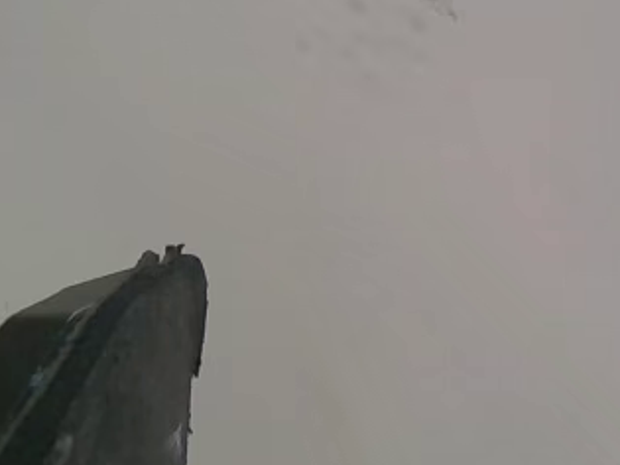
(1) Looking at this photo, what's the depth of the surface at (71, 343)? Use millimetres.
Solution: About 71 mm.
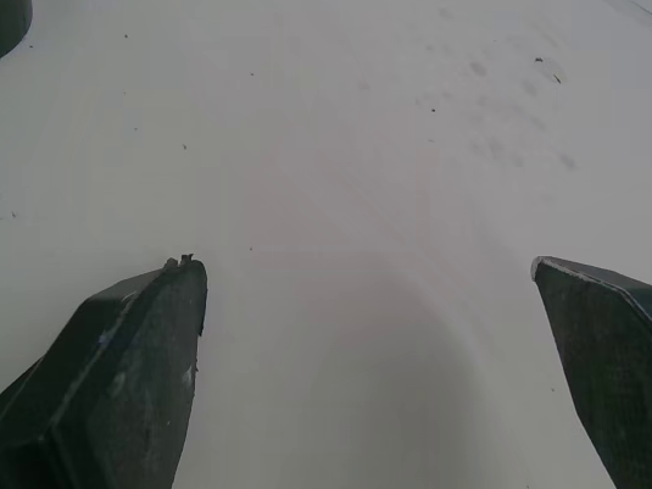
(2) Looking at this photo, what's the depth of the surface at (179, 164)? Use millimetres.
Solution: About 116 mm.
